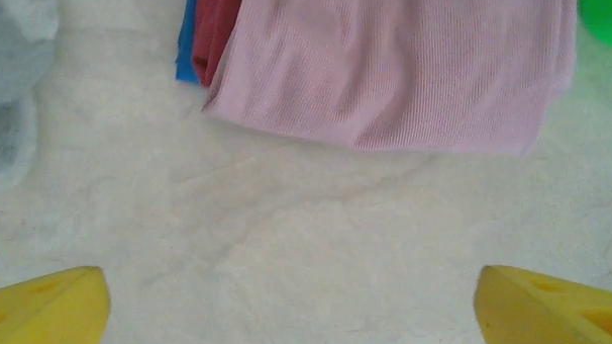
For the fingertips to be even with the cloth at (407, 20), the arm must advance 168 millimeters.
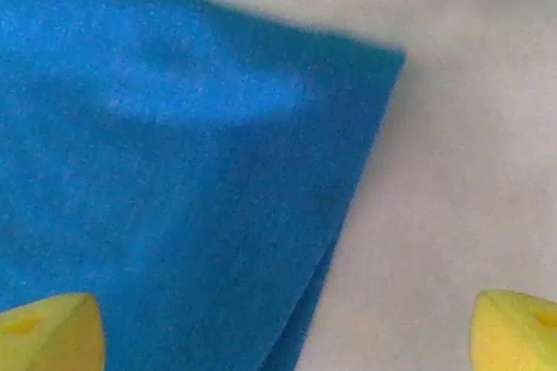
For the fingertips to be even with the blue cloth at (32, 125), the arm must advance 65 millimeters.
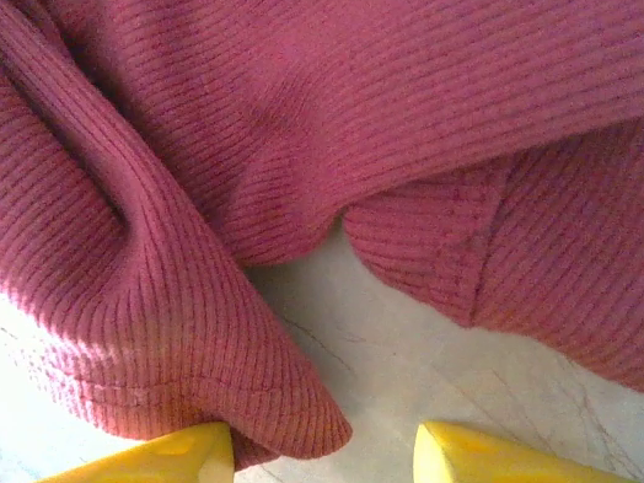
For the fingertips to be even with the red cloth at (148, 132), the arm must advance 20 millimeters.
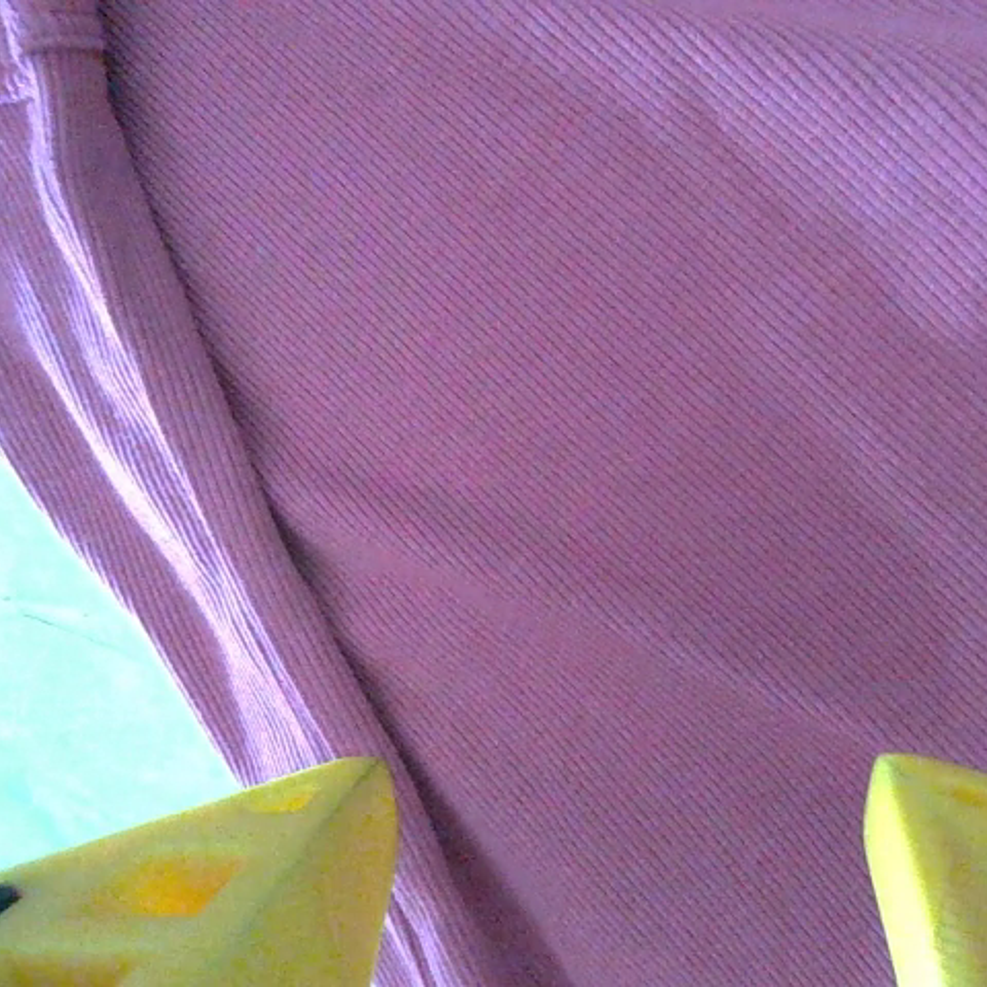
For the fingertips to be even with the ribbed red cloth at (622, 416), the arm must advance 57 millimeters.
